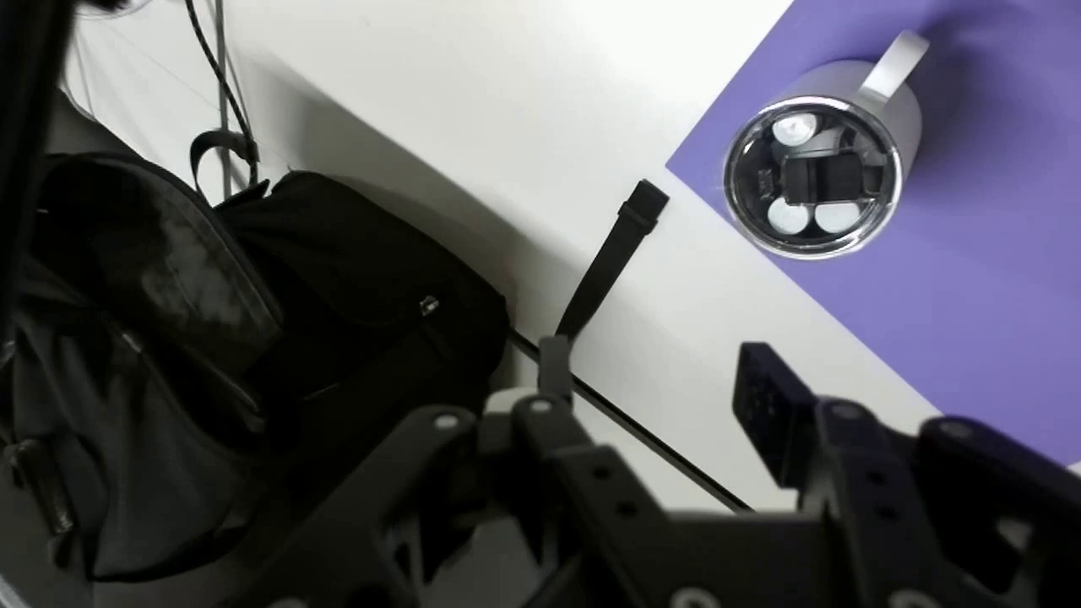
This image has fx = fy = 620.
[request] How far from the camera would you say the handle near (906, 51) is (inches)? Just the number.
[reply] 11.2
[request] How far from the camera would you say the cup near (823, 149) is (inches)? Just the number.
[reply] 12.1
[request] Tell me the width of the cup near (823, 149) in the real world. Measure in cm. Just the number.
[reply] 7.5
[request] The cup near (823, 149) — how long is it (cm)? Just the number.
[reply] 11.6
